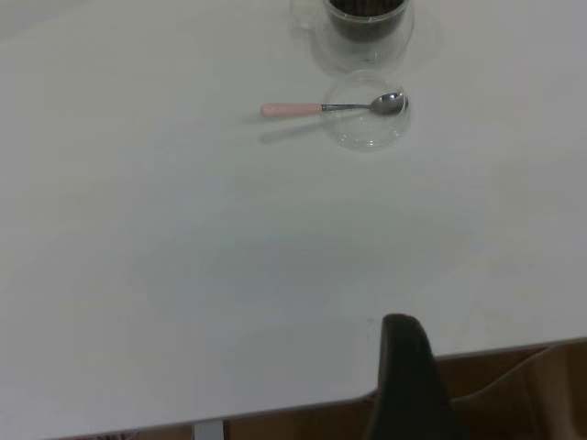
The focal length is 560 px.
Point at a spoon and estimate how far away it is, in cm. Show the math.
Location: (388, 104)
Opposite edges: (263, 115), (407, 103)
Size in pixels = √((407 − 263)² + (115 − 103)²) = 144 px
True size ≈ 14.1 cm
Distance = focal length × true size ÷ size in pixels = 560 × 14.1 ÷ 144 = 54.8 cm
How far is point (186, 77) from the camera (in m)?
0.592
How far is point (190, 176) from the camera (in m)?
0.538
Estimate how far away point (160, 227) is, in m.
0.515
